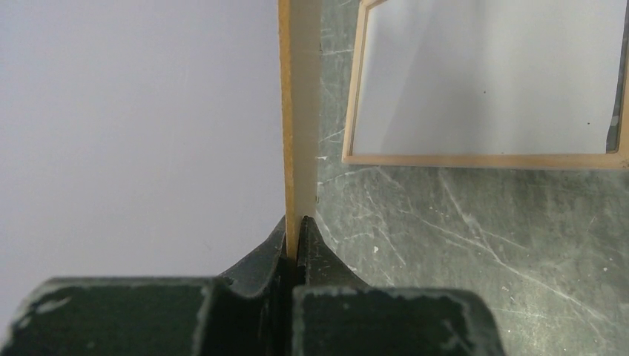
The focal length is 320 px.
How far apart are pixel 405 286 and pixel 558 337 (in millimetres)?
204

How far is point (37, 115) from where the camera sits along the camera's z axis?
52.9 centimetres

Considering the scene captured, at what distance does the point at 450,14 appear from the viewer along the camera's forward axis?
49.1cm

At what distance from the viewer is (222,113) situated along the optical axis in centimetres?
70.1

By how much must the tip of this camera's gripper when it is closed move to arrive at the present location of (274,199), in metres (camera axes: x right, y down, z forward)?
(-0.087, 0.028, 0.619)

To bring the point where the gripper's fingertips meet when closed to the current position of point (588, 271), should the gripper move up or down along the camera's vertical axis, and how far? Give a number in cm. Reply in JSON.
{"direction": "down", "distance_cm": 7.5}

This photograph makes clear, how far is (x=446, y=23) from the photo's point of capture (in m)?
0.496

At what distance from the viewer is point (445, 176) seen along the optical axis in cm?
47.0

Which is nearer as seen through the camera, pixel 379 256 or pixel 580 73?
pixel 580 73

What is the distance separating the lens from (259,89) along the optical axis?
75.1 centimetres

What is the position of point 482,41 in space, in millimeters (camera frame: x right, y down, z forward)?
(236, -194, 444)

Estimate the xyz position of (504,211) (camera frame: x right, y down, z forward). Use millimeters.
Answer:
(238, 39, 397)

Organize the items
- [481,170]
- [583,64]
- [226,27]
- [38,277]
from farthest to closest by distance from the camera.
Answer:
[226,27]
[38,277]
[481,170]
[583,64]

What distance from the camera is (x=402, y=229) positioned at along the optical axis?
52.6cm

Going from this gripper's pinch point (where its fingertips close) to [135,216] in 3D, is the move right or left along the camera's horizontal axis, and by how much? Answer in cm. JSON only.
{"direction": "left", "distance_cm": 33.3}

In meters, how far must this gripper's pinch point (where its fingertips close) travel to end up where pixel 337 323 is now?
0.119

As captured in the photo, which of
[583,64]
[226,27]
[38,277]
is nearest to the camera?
[583,64]

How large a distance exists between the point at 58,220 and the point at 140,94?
0.871 ft

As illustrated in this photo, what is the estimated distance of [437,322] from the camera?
3.1 centimetres

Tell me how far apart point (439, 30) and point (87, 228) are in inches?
27.01

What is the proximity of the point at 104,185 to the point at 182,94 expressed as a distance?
230mm

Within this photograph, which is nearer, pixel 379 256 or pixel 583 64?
pixel 583 64

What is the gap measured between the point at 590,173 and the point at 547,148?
0.049 m

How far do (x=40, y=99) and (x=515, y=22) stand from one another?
0.732m

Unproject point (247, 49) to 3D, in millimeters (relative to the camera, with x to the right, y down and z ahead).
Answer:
(-153, -301, 734)

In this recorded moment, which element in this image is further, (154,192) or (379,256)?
(154,192)

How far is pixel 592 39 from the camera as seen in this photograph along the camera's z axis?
13.37 inches
